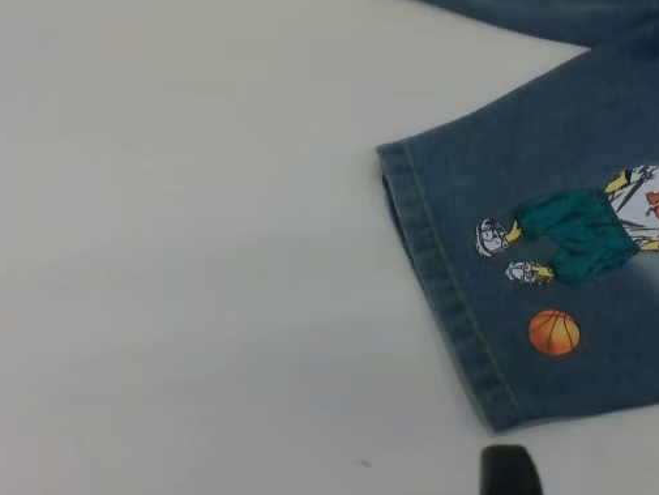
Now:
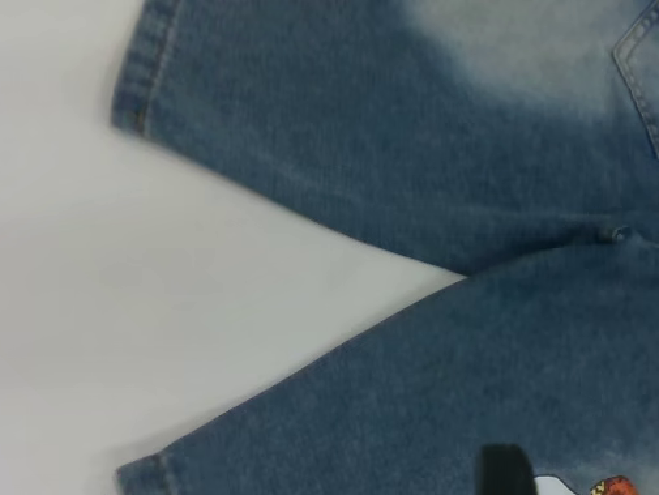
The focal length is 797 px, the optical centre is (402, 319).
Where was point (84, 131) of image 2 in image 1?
[330, 22]
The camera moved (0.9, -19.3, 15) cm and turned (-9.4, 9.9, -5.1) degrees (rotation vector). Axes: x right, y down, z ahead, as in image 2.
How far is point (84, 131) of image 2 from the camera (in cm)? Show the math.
Same point in image 1: (330, 22)
Lens distortion: small
Corrected for the turn = (330, 22) rotated by (9.4, -9.9, 5.1) degrees = (212, -163)
Disparity in y = -163 - 131 = -294 px
Pixels from centre = -163 - 319 = -482 px
Depth = (focal length × move down - pixels from centre × move ahead) / disparity = (797 × (-19.3) - (-482) × 15) / (-294) = (-15382.1 - (-7230)) / (-294) = -8152.1 / (-294) = 27.7 cm
